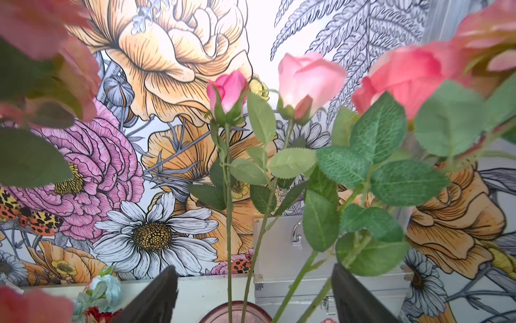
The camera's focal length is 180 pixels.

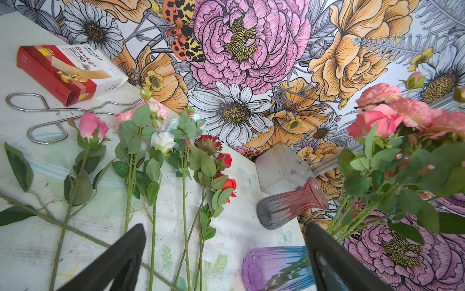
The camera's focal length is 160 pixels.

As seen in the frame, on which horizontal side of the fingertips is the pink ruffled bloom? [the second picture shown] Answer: Left
